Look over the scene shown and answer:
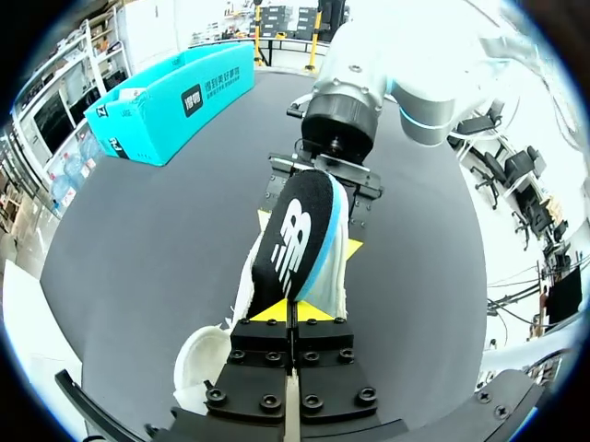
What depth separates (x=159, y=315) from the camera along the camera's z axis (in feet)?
0.605

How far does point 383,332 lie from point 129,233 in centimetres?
39.7

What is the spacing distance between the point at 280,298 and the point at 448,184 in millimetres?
480

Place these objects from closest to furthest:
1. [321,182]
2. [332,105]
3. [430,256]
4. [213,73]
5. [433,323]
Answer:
[321,182]
[332,105]
[433,323]
[430,256]
[213,73]

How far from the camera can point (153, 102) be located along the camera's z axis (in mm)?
203

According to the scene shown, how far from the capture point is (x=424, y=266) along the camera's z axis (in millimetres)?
250

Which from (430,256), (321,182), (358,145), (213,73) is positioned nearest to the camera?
(321,182)

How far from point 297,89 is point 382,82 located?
1.328 ft

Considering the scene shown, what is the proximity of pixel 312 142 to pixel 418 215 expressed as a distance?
242 millimetres

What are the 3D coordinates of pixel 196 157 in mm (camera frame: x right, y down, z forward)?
(-180, -129, 316)

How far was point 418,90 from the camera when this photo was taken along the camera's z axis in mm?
171

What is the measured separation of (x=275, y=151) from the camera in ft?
1.096

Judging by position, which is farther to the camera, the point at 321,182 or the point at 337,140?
the point at 337,140

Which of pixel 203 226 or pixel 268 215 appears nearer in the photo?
pixel 268 215

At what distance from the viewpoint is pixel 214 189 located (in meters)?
0.283

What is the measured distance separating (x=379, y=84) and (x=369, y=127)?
111 millimetres

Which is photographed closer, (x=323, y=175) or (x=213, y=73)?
(x=323, y=175)

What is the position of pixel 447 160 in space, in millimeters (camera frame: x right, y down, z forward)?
(450, -190, 411)

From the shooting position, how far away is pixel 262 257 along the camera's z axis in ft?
0.445

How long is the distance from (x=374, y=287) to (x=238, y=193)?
0.235m

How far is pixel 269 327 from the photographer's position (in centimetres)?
8.1

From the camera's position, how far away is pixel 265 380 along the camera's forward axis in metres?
0.054

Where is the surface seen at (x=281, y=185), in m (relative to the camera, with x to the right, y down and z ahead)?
(-0.013, -0.045, 0.212)
